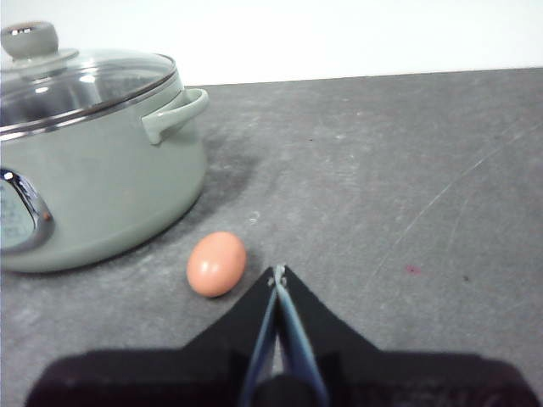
The egg measures 43mm across.
A straight line from the egg at (216, 264) to the pot at (94, 178) would be 117mm long.
